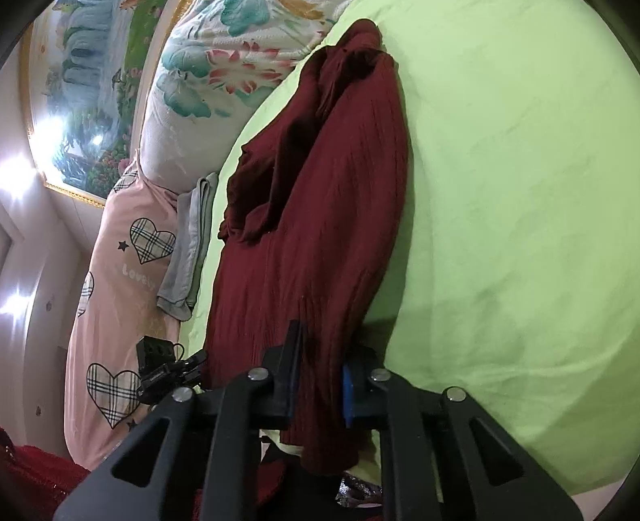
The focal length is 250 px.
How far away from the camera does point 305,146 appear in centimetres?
24.9

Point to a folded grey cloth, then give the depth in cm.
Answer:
(187, 248), 70.0 cm

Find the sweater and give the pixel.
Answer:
(321, 199)

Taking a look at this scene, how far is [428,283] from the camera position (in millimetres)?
97

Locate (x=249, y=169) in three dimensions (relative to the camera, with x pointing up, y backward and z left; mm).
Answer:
(118, -299, 90)

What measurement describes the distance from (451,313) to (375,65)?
0.216 meters

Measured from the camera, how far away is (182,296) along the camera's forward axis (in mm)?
615

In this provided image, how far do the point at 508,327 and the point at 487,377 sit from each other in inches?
0.78

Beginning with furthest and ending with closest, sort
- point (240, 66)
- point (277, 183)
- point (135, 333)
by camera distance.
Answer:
1. point (135, 333)
2. point (240, 66)
3. point (277, 183)

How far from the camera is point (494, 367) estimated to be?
0.213ft

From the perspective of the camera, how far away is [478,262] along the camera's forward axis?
0.262 feet

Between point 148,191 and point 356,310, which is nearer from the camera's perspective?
point 356,310

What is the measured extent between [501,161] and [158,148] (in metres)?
0.894

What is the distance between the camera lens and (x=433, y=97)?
11.3 centimetres

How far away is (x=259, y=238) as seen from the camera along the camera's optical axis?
28.9 centimetres

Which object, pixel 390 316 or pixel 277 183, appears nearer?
pixel 390 316

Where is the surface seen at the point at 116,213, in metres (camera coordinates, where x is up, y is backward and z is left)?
(0.176, -0.669, 0.738)

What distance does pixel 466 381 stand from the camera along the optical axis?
0.239 ft

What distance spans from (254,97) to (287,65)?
0.128 meters
